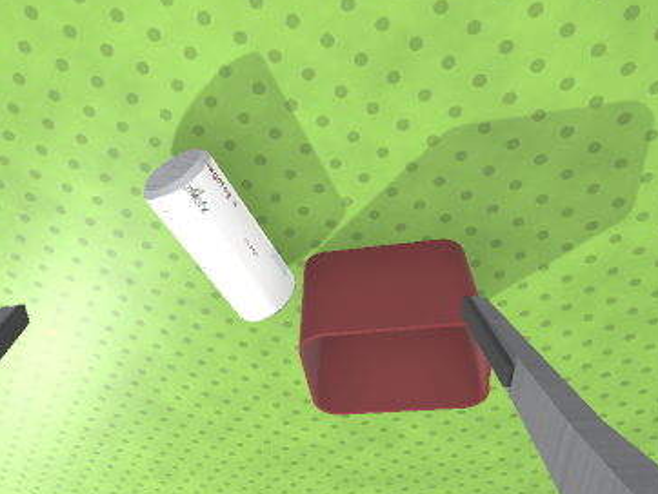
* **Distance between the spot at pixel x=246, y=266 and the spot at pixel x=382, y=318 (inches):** 4.0
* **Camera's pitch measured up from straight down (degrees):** 40
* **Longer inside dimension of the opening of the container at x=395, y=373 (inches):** 4.9
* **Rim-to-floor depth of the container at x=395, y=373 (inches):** 3.3
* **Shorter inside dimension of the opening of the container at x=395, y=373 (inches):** 3.5
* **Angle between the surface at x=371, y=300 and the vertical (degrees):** 0
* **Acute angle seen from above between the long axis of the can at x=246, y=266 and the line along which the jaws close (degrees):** 63
